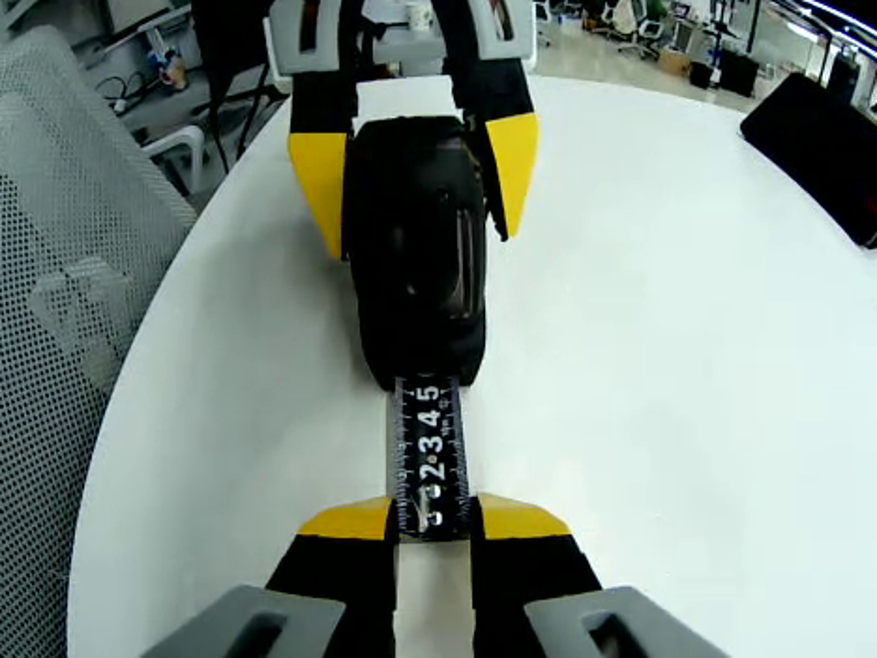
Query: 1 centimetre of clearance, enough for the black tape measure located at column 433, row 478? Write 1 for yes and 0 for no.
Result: 0
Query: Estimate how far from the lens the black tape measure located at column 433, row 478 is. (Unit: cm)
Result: 12.4 centimetres
